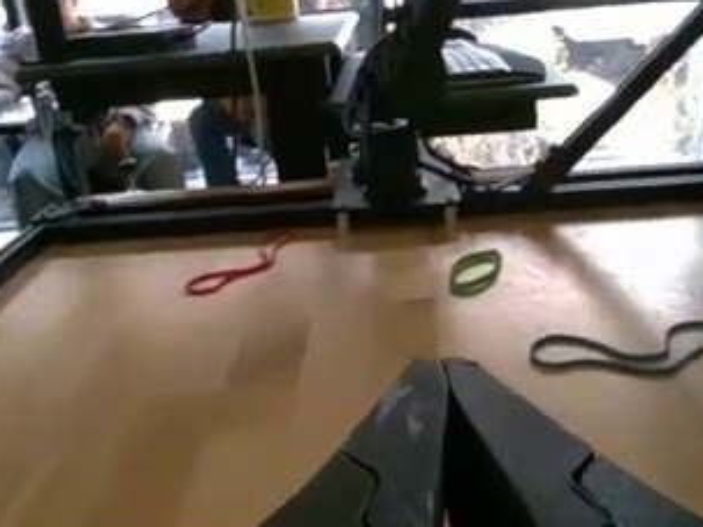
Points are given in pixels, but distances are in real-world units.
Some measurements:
straight-line distance the spot at (349,502) to the spot at (247,518)	31.7 cm
straight-line distance the spot at (17,347) to the spot at (537,391)	37.6 cm
the spot at (476,307) to the spot at (599,342) dist	10.0 cm
measured depth of the spot at (17,347)	55.8 cm
depth of the spot at (599,342)	49.0 cm
